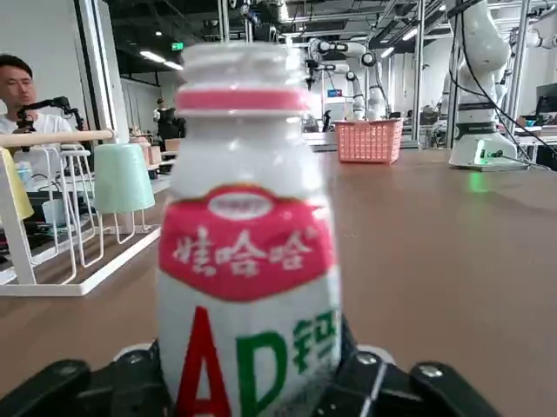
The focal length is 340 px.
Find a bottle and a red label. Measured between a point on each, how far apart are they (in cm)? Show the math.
Bottle: pixel (248, 282), depth ≈ 7.9 cm
Red label: pixel (242, 243), depth ≈ 7.8 cm
Offset across the image ≈ 0.9 cm
Depth offset = 7.9 − 7.8 = 0.1 cm
Straight-line distance = √(offset across the image² + depth offset²) = √(0.9² + 0.1²) = 0.9 cm
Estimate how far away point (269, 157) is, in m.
0.082
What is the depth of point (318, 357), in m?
0.092
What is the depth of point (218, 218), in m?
0.078
